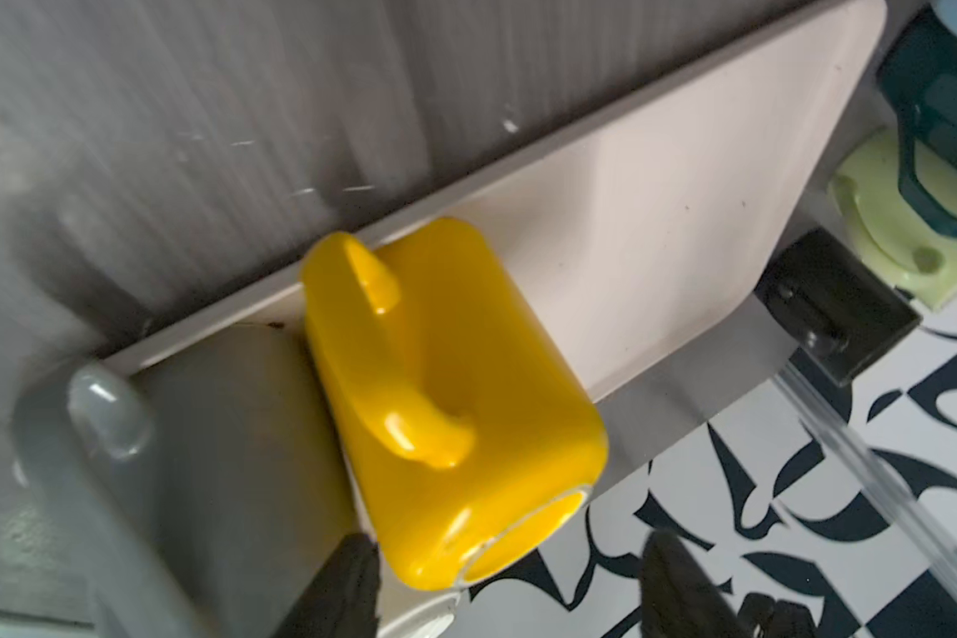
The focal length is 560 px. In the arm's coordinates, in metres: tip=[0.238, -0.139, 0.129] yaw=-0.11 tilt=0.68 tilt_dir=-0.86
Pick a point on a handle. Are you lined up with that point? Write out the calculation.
Handle: pixel (353, 291)
Spot straight below the gripper: (278, 135)
Offset right in the image ≈ 0.000 m
Offset up in the image ≈ -0.015 m
Image right, in the arm's axes = (cos(yaw), sin(yaw)) = (cos(-0.11), sin(-0.11)) = (0.994, -0.110)
Image up, in the arm's axes = (-sin(yaw), cos(yaw)) = (0.110, 0.994)
Move = offset right * image right + offset up * image up = 0.000 * (0.994, -0.110) + (-0.015) * (0.110, 0.994) = (-0.002, -0.015) m
New position = tip + move = (0.238, -0.139) + (-0.002, -0.015) = (0.236, -0.154) m
Length of the move = sqrt((-0.002)^2 + (-0.015)^2) = 0.015 m
Lined up (within 0.02 m)? 0.015 < 0.02, so yes
